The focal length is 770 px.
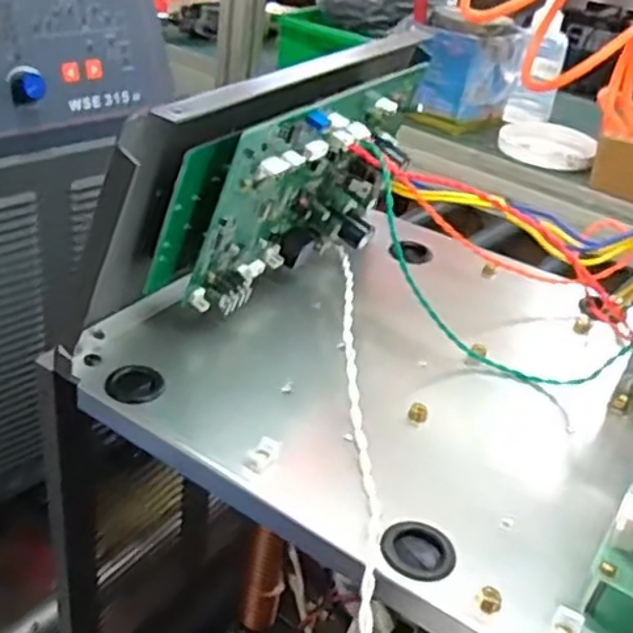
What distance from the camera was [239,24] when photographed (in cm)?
91.9

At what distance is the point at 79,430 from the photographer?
437 mm

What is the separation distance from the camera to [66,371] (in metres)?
0.39

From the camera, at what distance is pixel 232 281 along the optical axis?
0.44 m

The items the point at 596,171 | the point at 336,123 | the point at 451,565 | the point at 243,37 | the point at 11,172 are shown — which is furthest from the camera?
the point at 243,37

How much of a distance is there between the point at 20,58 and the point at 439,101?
1.517 feet

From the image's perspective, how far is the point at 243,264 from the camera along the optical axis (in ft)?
1.47

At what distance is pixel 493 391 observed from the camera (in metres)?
0.42

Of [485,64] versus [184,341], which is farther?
[485,64]

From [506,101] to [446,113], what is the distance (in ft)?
0.27

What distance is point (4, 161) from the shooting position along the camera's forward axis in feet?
2.00

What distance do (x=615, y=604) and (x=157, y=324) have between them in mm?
263

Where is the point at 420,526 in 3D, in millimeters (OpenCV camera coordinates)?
(42, 88, 328)

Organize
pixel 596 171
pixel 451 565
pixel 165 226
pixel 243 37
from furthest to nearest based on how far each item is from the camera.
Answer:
pixel 243 37, pixel 596 171, pixel 165 226, pixel 451 565

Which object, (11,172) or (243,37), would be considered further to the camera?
(243,37)

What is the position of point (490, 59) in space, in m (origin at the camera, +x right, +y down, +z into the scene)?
(0.177, -0.266, 0.837)

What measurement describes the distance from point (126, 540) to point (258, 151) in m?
0.63

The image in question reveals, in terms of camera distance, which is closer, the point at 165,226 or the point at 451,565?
the point at 451,565

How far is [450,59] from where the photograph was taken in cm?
87.1

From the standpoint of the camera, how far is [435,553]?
324 millimetres

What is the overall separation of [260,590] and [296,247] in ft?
1.06

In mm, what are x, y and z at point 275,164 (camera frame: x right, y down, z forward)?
(-22, -76, 388)

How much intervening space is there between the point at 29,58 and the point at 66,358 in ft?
1.10
